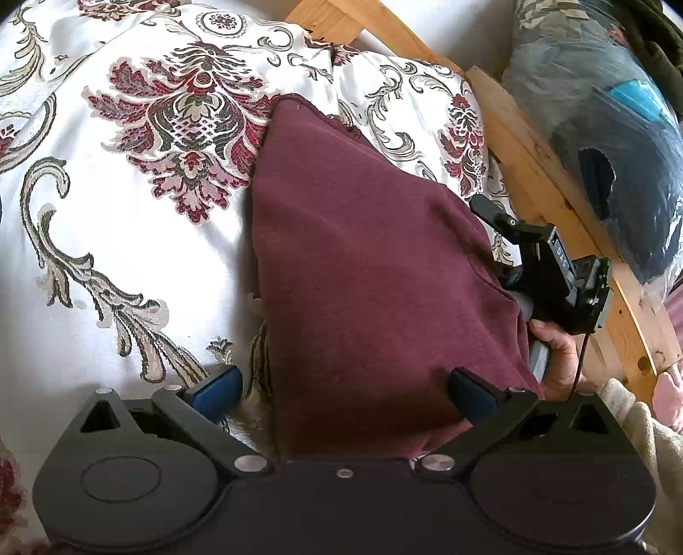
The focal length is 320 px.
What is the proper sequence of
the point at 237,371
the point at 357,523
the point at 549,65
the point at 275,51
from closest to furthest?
1. the point at 357,523
2. the point at 237,371
3. the point at 275,51
4. the point at 549,65

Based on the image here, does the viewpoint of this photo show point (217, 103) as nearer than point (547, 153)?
Yes

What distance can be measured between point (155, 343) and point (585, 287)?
34.5 centimetres

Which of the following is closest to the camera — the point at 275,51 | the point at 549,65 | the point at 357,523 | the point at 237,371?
the point at 357,523

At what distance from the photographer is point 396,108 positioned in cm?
35.0

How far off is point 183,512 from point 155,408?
49mm

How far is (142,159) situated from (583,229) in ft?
1.866

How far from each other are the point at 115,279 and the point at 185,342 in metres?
0.047

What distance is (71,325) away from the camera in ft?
0.327

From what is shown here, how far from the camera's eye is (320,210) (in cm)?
19.5

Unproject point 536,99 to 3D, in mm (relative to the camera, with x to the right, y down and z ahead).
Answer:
(332, -339, 404)

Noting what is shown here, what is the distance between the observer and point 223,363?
0.499 feet

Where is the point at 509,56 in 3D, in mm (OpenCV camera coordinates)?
(402, -584, 544)

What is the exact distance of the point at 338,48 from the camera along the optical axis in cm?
34.2

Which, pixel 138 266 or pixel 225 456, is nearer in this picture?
pixel 225 456

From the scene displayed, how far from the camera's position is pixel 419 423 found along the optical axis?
13.7cm

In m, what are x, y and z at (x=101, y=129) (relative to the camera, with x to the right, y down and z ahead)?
(-0.145, -0.098, 0.129)

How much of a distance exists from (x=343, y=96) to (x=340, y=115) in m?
0.050

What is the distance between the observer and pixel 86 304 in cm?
10.9

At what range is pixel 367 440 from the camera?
0.445 feet

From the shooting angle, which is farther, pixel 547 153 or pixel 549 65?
pixel 547 153

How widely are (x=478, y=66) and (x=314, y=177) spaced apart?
2.197 ft

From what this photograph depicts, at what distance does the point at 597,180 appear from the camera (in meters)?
0.336
